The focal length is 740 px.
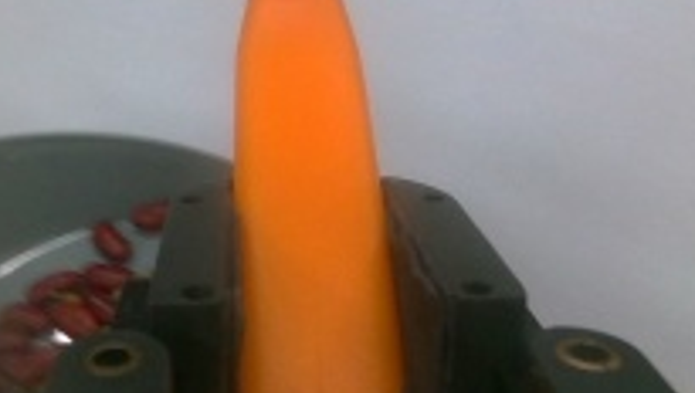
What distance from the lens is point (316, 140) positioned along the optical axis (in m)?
0.113

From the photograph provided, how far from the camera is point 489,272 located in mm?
83

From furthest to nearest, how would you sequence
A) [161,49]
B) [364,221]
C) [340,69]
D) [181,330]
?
[161,49] → [340,69] → [364,221] → [181,330]

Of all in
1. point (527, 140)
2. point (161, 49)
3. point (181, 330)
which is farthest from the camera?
point (161, 49)

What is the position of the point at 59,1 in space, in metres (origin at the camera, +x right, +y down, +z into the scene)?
(-0.118, -0.080, 0.288)

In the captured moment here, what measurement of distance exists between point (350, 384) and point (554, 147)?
15.9 centimetres

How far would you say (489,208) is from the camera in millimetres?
216

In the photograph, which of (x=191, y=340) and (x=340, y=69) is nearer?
(x=191, y=340)

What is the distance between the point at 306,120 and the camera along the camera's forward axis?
116 mm

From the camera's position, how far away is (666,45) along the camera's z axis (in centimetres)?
25.4

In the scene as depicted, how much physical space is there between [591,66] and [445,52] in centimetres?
4.6

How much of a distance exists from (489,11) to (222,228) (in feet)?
0.654

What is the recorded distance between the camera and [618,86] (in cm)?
24.3

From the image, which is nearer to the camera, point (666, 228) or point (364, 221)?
point (364, 221)

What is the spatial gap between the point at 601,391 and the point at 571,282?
0.137 meters

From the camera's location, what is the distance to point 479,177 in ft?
0.732

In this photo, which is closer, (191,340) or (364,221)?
(191,340)

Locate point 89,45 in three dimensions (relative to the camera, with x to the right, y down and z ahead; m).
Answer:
(-0.098, -0.057, 0.269)

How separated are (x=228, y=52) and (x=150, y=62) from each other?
0.029 meters

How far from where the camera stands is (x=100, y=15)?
0.280 metres

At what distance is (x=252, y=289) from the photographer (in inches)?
3.66

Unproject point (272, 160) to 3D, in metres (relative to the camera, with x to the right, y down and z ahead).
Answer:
(-0.011, -0.005, 0.110)
